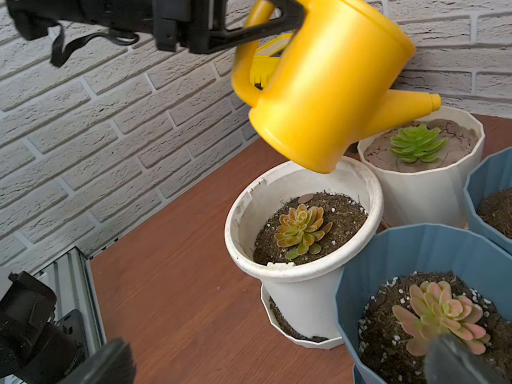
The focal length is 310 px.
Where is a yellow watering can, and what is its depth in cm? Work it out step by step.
Position in the image: (327, 75)
Edge pixels: (251, 107), (394, 22)
Size in pixels = √((394 − 251)² + (107 − 22)²) = 166 px
Actual size ≈ 12.3 cm
Distance from the camera = focal length × actual size ÷ size in pixels = 310 × 12.3 ÷ 166 = 23.0 cm
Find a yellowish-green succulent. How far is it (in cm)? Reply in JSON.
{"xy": [300, 228], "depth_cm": 33.8}
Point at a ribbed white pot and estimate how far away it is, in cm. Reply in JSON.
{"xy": [419, 185], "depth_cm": 33.4}
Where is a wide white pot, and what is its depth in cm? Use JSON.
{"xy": [302, 286], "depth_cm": 28.0}
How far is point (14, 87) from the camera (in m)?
0.579
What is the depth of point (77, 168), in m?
0.675
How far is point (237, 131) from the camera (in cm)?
88.5
